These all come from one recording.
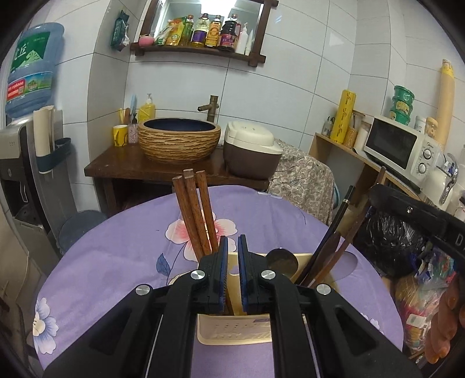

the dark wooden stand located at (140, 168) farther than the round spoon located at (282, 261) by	0.463 metres
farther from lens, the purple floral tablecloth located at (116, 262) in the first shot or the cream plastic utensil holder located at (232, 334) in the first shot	the purple floral tablecloth
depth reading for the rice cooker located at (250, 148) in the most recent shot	0.610 metres
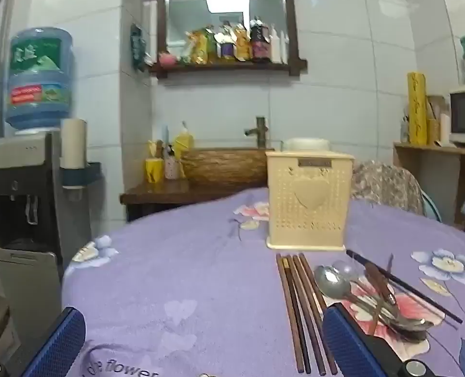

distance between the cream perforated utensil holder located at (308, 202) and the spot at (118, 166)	0.854 metres
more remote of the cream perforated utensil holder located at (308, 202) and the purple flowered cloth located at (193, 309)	the cream perforated utensil holder
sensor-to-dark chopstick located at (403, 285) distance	0.332 metres
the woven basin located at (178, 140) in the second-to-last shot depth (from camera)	0.606 metres
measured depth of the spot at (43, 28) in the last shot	0.797 metres
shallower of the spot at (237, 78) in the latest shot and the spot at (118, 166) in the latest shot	the spot at (118, 166) in the latest shot
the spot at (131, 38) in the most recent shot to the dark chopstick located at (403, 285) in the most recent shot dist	1.285 metres
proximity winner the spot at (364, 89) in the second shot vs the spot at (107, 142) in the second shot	the spot at (107, 142) in the second shot
